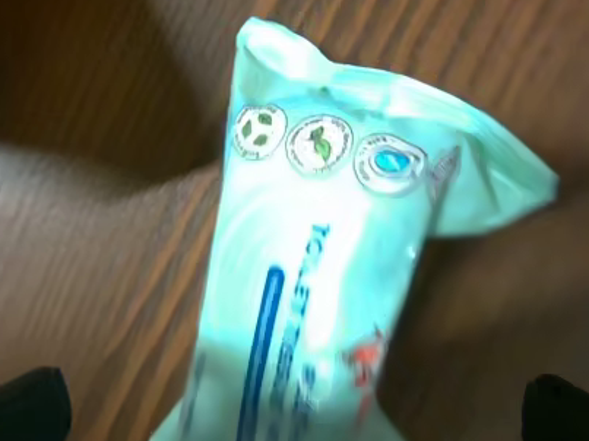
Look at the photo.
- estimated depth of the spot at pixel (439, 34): 5.5 in.
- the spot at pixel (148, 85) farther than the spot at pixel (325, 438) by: 1.5 in.
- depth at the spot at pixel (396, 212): 3.9 in.
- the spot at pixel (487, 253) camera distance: 6.0 in.
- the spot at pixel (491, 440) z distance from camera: 6.6 in.
